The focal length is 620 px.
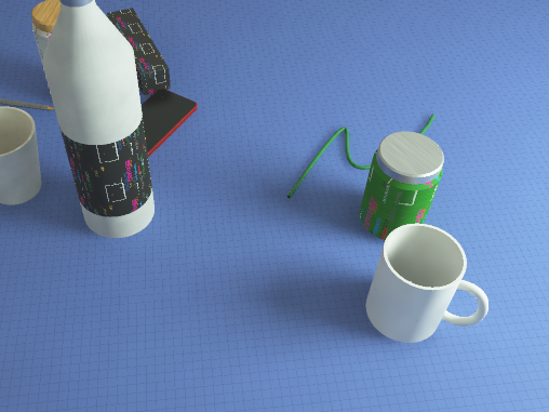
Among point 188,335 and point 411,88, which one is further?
point 411,88

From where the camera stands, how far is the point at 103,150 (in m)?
0.640

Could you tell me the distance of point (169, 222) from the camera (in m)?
0.770

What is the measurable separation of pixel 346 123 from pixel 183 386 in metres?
0.460

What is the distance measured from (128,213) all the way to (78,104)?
0.169 m

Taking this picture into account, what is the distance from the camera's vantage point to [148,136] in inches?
33.78

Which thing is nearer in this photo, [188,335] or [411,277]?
[188,335]

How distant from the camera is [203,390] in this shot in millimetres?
628

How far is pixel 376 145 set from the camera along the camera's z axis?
0.884 meters

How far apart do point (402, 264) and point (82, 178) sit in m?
0.370

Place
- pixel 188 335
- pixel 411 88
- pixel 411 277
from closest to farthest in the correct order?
1. pixel 188 335
2. pixel 411 277
3. pixel 411 88

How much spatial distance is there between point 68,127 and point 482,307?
1.496ft

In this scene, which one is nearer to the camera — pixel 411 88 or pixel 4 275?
pixel 4 275

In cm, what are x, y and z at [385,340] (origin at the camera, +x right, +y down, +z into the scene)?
(12.1, 14.6, 68.0)

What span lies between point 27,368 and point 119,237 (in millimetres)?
187

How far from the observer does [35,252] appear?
72.8cm

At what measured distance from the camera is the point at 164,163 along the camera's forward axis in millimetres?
837

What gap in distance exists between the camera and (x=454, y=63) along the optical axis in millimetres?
1024

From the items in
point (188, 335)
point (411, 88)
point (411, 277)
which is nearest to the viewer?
point (188, 335)

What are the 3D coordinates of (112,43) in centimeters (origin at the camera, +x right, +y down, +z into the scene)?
(-15.2, -15.2, 57.9)

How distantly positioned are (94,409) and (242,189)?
333mm

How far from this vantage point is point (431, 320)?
65.1cm

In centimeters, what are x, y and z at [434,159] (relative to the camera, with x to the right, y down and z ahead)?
(17.9, -5.2, 70.0)
